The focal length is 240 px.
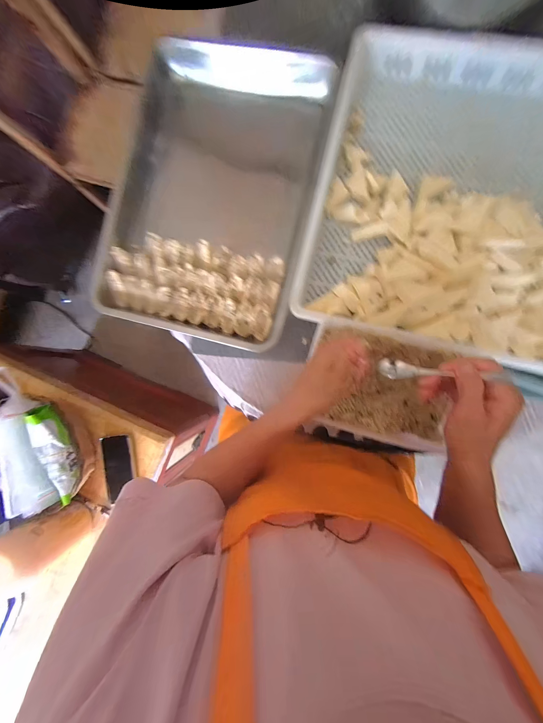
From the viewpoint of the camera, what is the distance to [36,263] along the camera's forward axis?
1022 mm

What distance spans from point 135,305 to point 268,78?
1.730 feet

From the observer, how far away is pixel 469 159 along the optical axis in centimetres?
40.7

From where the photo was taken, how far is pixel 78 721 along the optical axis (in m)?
0.111

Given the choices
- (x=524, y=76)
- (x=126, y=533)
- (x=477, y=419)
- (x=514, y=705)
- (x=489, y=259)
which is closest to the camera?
(x=514, y=705)

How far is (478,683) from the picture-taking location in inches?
5.19

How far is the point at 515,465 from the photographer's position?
1106 millimetres

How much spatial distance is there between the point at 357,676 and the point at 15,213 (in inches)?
56.10

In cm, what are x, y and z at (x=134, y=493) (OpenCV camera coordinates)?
(-15.1, 14.6, 26.6)

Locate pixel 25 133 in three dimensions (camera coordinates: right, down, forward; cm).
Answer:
(-78.1, -72.6, 76.5)

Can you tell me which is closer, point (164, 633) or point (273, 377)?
point (164, 633)

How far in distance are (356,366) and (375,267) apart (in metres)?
0.180

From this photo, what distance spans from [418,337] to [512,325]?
13.7 centimetres

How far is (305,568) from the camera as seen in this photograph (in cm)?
17.9

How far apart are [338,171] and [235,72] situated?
12.20 inches

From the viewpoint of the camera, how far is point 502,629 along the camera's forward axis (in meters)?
0.158

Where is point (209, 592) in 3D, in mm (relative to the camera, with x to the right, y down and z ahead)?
(-43, 159, 165)

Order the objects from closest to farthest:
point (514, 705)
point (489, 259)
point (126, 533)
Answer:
point (514, 705)
point (126, 533)
point (489, 259)

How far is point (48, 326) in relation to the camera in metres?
1.335

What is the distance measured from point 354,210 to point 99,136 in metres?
1.065

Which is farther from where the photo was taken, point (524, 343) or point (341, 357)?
point (524, 343)

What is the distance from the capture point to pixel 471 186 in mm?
402

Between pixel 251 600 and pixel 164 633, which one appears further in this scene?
pixel 251 600
